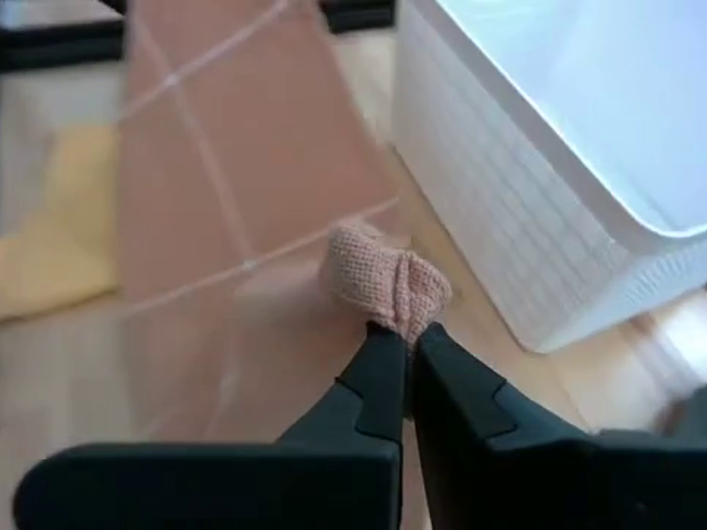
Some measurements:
Distance of the point at (64,94) from the lens?
1: 62.3 cm
2: 29.7 cm
3: 130.5 cm
4: 273.5 cm
-> 1
What is the range offset of the point at (500,212) behind the point at (469,404)?
1: 20.1 cm
2: 34.0 cm
-> 2
Estimate the camera's range to the point at (492,27).
1: 102.0 cm
2: 53.5 cm
3: 14.7 cm
4: 28.1 cm
-> 2
Can you tell if the point at (65,47) is more than 50 cm away from the camera?
1: Yes
2: No
-> 1
How far from the camera would you say the point at (530,357) is?
1: 13.5 cm
2: 25.0 cm
3: 84.7 cm
4: 46.0 cm
-> 4
Range to the point at (27,411)?
1: 83.5 cm
2: 40.4 cm
-> 2
Say how far the point at (64,94) is from the point at (65,47).
1: 8.0 cm
2: 4.6 cm
3: 14.0 cm
-> 1
Distance, the point at (27,411) to the point at (492,27)?
1: 112.0 cm
2: 59.6 cm
3: 31.7 cm
4: 16.8 cm
-> 2
